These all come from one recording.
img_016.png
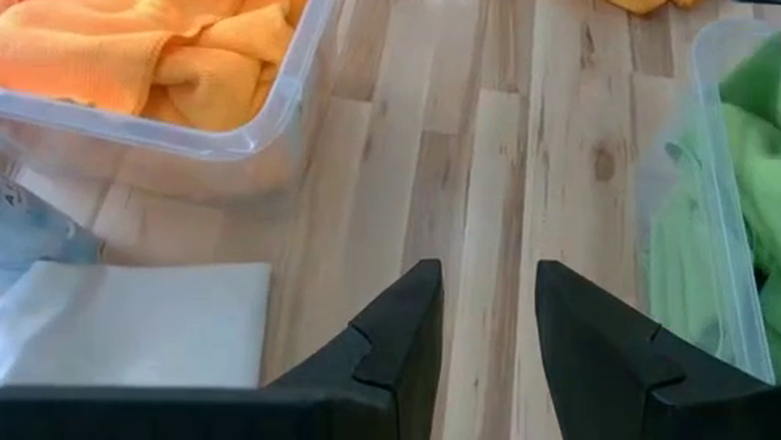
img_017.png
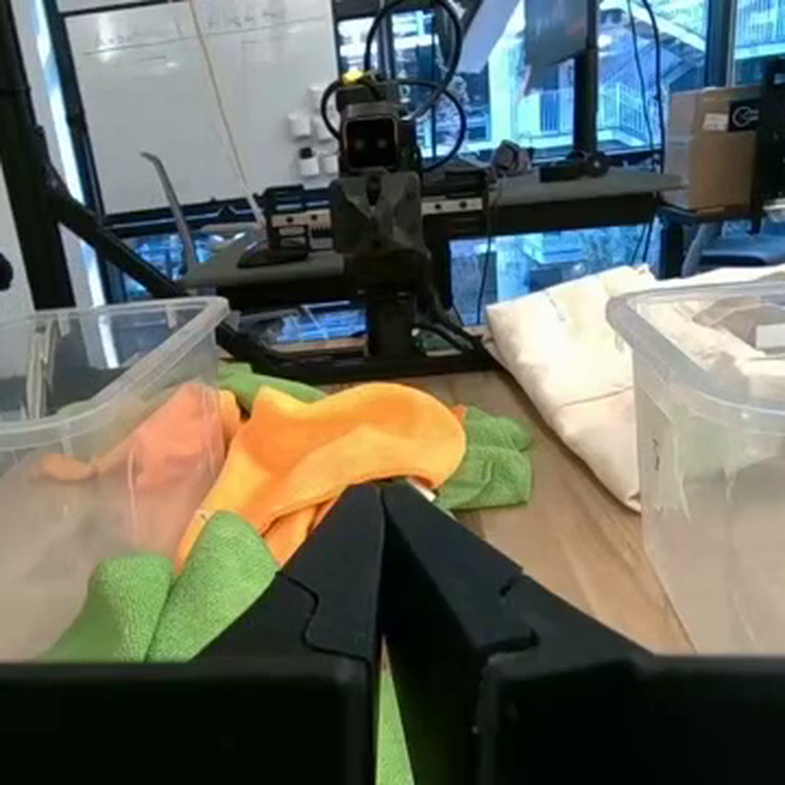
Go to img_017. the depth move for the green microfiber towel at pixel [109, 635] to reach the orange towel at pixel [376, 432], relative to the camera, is farther
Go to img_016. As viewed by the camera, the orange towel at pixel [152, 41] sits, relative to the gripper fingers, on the left.
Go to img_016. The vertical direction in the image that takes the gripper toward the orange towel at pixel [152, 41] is up.
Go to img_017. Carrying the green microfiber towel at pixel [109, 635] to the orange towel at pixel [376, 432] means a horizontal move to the right in the frame.
